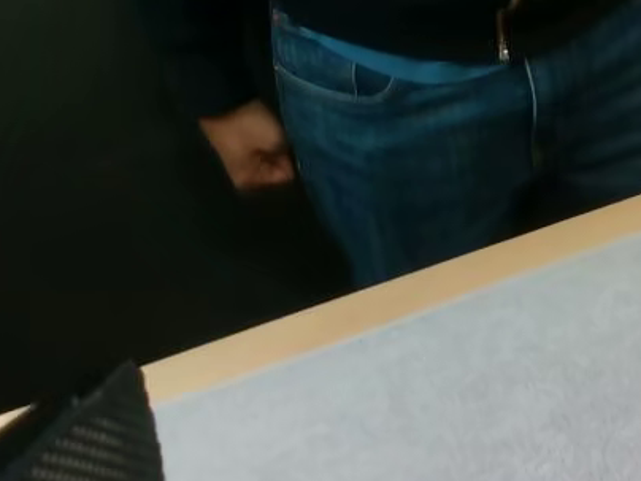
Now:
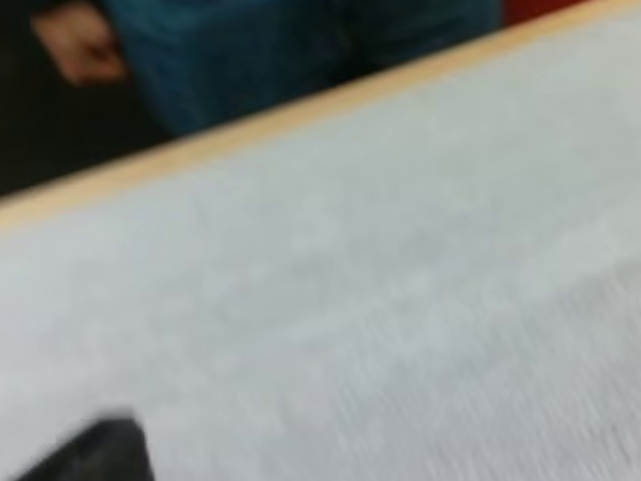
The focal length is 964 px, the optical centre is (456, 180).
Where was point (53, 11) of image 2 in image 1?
[224, 116]
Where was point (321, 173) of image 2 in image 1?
[530, 353]
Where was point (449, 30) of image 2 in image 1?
out of view
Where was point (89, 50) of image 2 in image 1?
[259, 155]
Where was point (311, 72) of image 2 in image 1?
[500, 194]
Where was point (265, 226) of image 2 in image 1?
[471, 426]
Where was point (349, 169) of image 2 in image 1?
[563, 350]
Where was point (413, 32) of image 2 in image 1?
[615, 151]
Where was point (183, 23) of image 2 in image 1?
[367, 143]
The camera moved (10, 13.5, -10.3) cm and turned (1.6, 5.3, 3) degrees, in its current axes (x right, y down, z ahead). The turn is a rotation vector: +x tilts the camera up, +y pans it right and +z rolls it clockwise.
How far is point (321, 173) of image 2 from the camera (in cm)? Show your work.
Match in image 1: (530, 353)
Lens distortion: small
Corrected for the turn = (530, 353) rotated by (-1.6, -5.3, -3) degrees = (451, 379)
Shift in y = 379 - 173 = 206 px
Pixels from centre = 379 - 180 = 199 px
Depth = (focal length * move down - pixels from centre * move ahead) / shift = (964 * 13.5 - 199 * (-10.3)) / 206 = (13014 - (-2049.7)) / 206 = 15063.7 / 206 = 73.1 cm
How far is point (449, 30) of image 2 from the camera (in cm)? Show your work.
Match in image 1: out of view, so can't triangulate
Estimated depth ~ 94.2 cm
